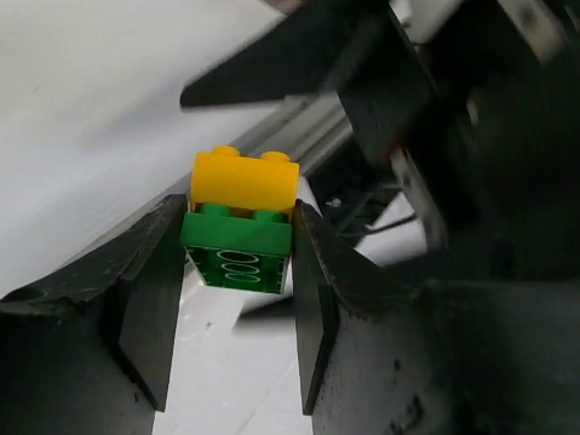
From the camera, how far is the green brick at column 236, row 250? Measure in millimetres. around 135 mm
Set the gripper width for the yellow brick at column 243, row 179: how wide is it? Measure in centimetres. around 1.6 cm
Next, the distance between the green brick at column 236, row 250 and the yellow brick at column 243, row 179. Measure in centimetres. around 2.1 cm
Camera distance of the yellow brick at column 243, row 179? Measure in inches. around 5.7 in
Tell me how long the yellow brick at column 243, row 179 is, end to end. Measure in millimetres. around 32 mm
